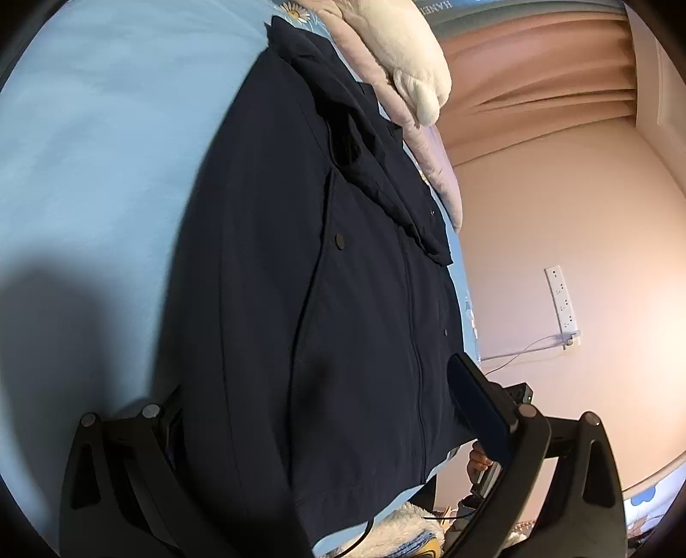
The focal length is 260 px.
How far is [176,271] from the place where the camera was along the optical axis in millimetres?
98

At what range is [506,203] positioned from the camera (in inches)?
45.72

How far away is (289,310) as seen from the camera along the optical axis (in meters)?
0.14

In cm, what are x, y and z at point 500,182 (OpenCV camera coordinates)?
(89.2, -57.2, 119.7)

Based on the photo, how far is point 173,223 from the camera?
10.0 centimetres

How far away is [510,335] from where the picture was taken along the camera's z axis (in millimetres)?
993

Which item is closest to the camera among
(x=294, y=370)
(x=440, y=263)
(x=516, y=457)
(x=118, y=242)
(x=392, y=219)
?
(x=516, y=457)

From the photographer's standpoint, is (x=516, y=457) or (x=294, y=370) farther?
(x=294, y=370)

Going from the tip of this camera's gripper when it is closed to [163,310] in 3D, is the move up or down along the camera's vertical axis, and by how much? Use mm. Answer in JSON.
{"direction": "up", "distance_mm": 24}

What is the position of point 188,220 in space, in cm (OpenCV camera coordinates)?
(-7.4, -3.1, 10.8)

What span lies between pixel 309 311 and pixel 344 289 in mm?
39

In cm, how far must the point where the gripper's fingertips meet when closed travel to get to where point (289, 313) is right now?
3.5

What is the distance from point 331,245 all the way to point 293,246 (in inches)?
1.45

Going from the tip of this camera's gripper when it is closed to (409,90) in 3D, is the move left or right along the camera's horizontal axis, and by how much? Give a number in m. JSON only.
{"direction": "right", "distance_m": 0.175}

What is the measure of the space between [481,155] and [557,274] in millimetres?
847

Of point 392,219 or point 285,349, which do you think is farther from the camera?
point 392,219

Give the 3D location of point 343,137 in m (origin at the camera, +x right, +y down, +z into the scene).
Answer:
(0.001, -0.148, 0.237)

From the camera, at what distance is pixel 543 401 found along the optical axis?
77.5cm

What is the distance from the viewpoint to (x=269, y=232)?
0.463 feet

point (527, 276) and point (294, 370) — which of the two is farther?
point (527, 276)

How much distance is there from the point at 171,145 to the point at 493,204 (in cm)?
148.4

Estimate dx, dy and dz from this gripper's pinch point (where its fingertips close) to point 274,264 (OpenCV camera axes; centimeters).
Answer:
(-3.7, -4.5, 0.8)

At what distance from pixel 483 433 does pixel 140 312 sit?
0.438 ft

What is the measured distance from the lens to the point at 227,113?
13.9 cm

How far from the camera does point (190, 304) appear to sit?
0.09 meters

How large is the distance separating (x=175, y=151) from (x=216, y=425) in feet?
0.43

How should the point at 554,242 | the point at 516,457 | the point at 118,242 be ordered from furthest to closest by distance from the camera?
the point at 554,242 → the point at 118,242 → the point at 516,457
